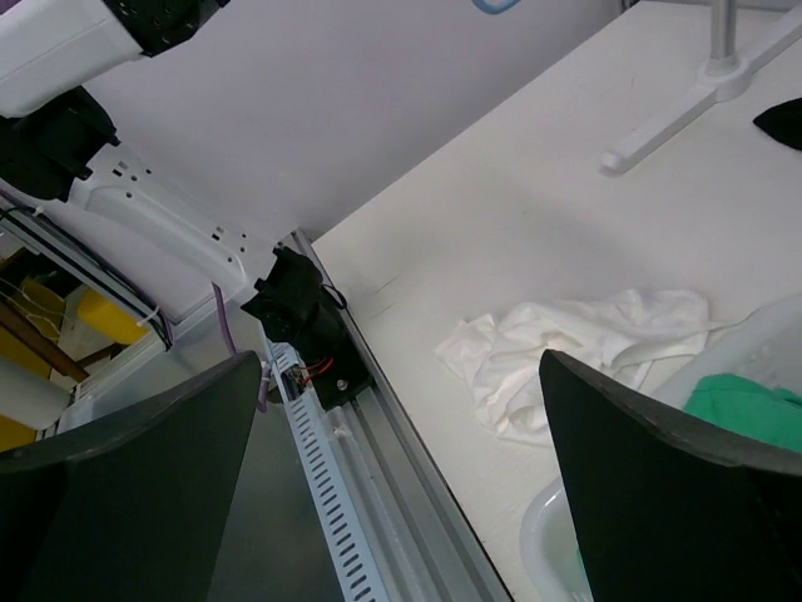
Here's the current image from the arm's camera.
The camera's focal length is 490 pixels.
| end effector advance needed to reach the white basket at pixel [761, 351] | 9 cm |
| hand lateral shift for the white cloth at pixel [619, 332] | Right: 19 cm |
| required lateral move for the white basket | Right |
